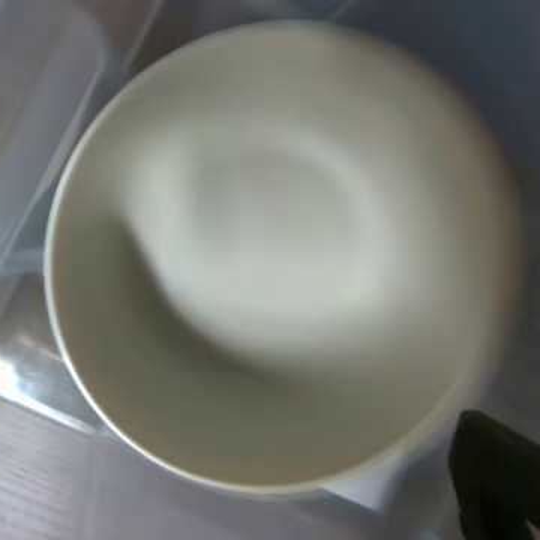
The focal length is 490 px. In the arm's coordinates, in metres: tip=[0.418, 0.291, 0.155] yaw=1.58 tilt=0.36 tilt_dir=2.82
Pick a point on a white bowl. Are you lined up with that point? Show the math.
White bowl: pixel (281, 269)
Where the gripper would land: (178, 319)
Error right in the image ≈ 0.049 m
Error up in the image ≈ 0.023 m
Image right, in the arm's axes = (cos(yaw), sin(yaw)) = (cos(1.58), sin(1.58)) = (-0.009, 1.000)
Image up, in the arm's axes = (-sin(yaw), cos(yaw)) = (-1.000, -0.009)
Move = error right × image right + error up × image up = 0.049 × (-0.009, 1.000) + 0.023 × (-1.000, -0.009) = (-0.023, 0.049) m
Goal = tip + move = (0.418, 0.291) + (-0.023, 0.049) = (0.395, 0.340) m
Length of the move = √((-0.023)² + 0.049²) = 0.054 m
Lined up (within 0.02 m)? 0.054 ≥ 0.02, so no
